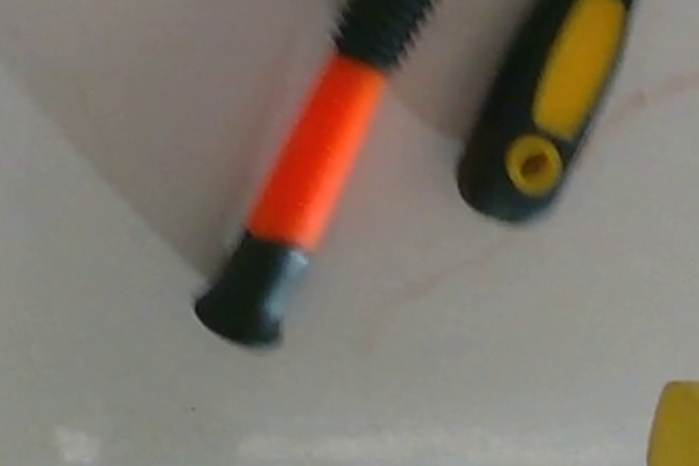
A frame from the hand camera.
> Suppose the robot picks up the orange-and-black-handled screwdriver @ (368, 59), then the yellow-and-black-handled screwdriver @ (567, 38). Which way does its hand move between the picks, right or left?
right
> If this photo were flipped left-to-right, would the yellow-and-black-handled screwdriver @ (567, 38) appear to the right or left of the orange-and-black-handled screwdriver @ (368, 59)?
left
